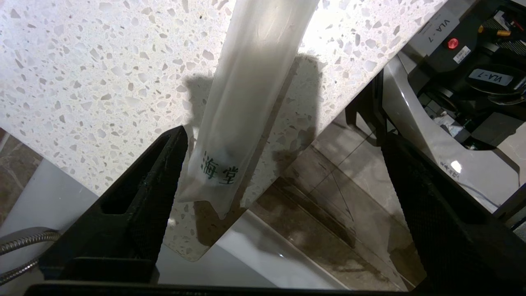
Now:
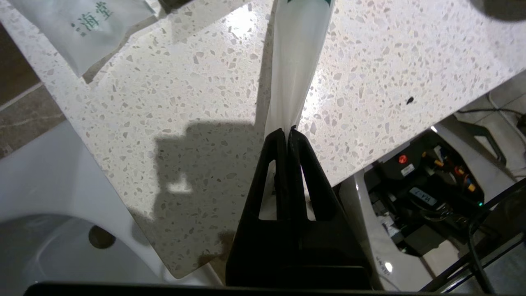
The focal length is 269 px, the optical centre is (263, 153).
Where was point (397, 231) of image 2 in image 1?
[460, 128]
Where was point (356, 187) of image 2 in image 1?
[401, 94]
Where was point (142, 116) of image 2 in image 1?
[69, 89]
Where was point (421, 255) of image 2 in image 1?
[494, 147]
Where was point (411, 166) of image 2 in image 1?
[465, 49]
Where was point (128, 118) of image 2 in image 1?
[55, 96]
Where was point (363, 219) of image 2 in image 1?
[417, 126]
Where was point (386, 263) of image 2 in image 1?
[453, 165]
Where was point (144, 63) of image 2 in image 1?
[34, 14]
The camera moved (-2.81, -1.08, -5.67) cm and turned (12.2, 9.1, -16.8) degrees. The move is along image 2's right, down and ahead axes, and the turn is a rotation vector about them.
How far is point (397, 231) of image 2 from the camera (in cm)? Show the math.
In image 1: (460, 128)
Lens distortion: small
Corrected for the turn = (460, 128) rotated by (-12.2, -9.1, 16.8) degrees = (396, 233)
Disparity in y = 233 - 231 = 2 px, too small to triangulate
Depth ≈ 99.3 cm
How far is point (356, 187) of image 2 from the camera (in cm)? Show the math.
In image 1: (401, 94)
Lens distortion: small
Corrected for the turn = (401, 94) rotated by (-12.2, -9.1, 16.8) degrees = (352, 187)
Disparity in x = 352 - 356 = -4 px, too small to triangulate
Depth ≈ 89.3 cm
